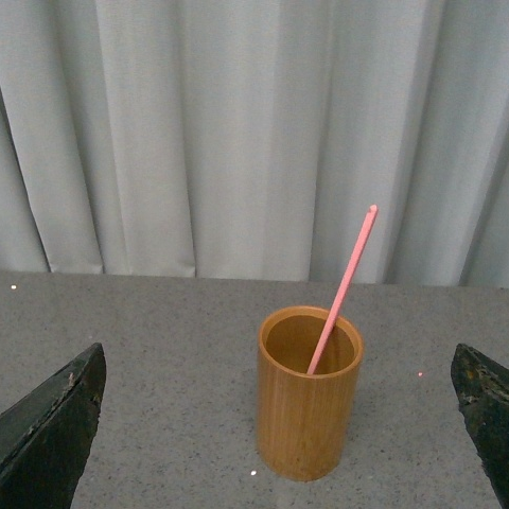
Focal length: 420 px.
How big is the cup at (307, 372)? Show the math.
Real size ≈ 14.7 cm
Edges: (297, 479), (314, 308)
Size in pixels = √((314 - 297)² + (479 - 308)²) = 172 px
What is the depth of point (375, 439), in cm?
39.7
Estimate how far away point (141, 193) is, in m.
0.558
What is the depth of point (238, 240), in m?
0.611
